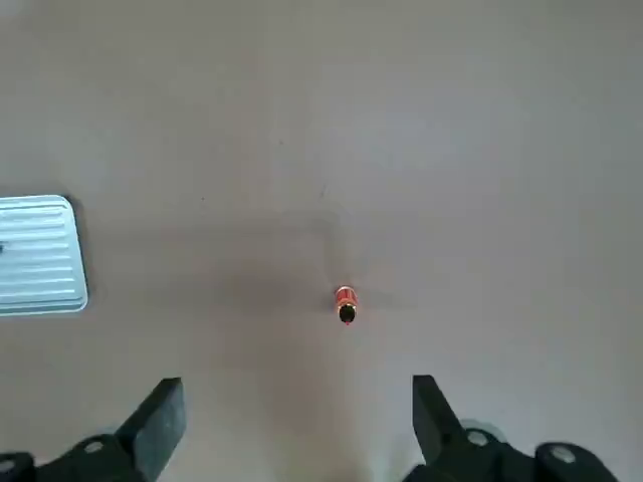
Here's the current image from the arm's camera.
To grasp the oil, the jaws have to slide right.
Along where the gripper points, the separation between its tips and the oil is 42 cm.
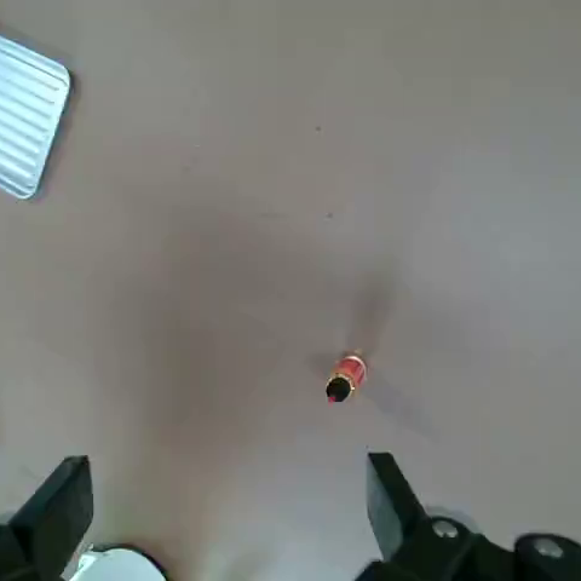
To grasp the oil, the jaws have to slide right.
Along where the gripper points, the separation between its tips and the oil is 32 cm.
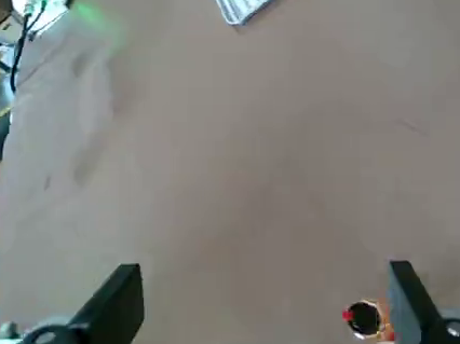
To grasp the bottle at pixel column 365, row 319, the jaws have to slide right.
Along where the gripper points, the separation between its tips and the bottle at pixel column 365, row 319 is 15 cm.
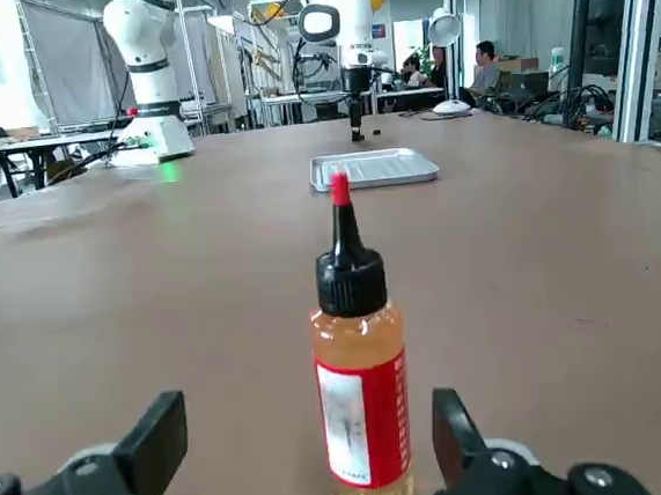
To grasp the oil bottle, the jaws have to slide right.
